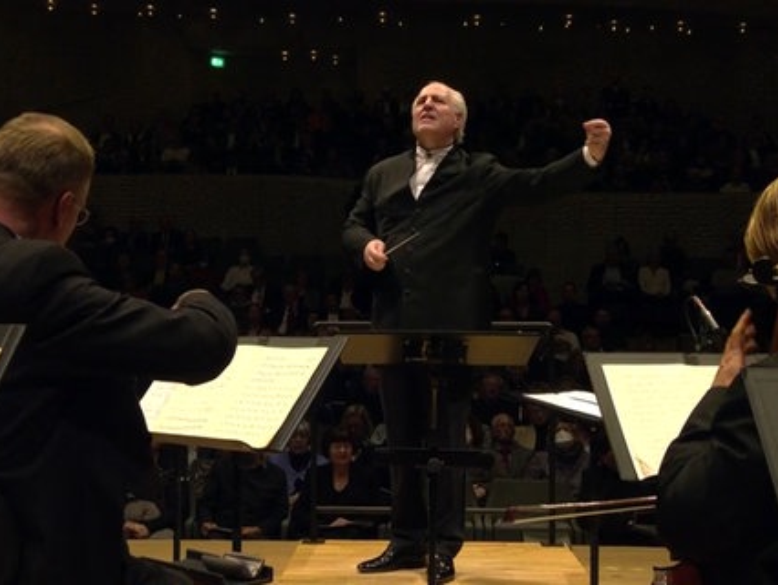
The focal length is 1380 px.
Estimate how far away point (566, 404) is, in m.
3.33
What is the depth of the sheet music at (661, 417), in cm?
283.6
